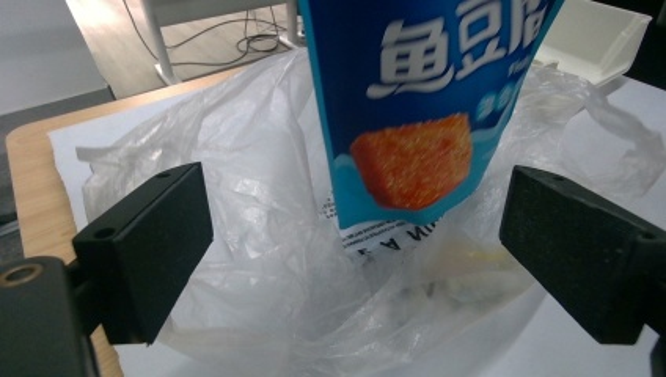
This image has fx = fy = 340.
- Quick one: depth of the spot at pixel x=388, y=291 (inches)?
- about 9.3 in
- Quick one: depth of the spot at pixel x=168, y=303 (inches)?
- about 3.2 in
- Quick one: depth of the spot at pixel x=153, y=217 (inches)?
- about 3.0 in
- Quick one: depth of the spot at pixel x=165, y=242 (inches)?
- about 3.2 in
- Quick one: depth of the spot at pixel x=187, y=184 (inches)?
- about 3.6 in
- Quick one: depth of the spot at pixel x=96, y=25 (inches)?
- about 84.2 in
